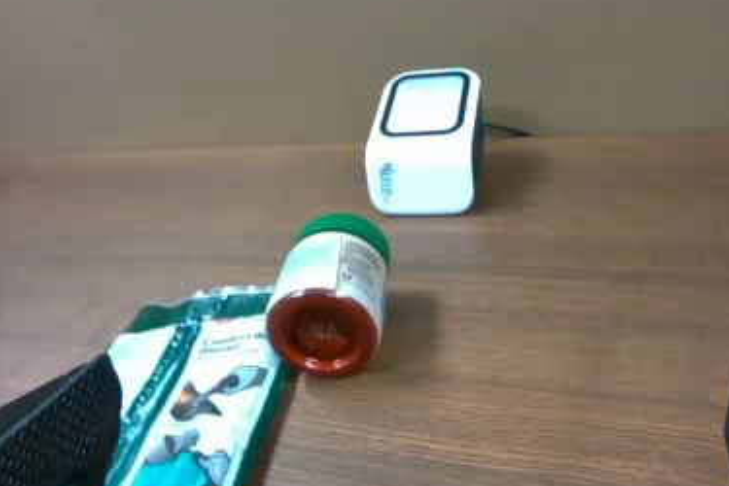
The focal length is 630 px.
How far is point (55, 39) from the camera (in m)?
0.736
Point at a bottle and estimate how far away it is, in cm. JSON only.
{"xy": [327, 302], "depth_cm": 33.6}
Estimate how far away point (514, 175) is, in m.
0.561
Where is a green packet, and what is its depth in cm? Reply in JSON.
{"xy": [203, 372], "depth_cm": 36.0}
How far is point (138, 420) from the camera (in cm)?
33.5
